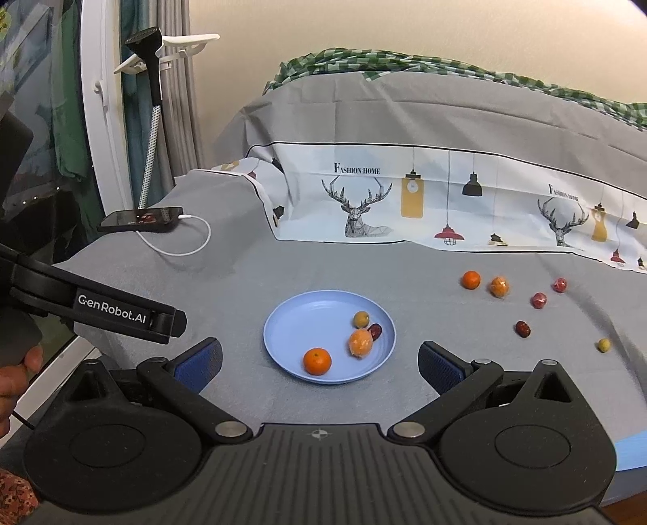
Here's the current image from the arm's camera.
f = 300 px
| depth to the point at (371, 140) | 759 mm |
| measured depth of the point at (309, 54) | 817 mm |
| farther of the point at (525, 51) and the point at (579, 295) | the point at (525, 51) |
| the point at (207, 27) depth value | 834 mm |
| the point at (169, 208) vs the point at (74, 285) closest | the point at (74, 285) |
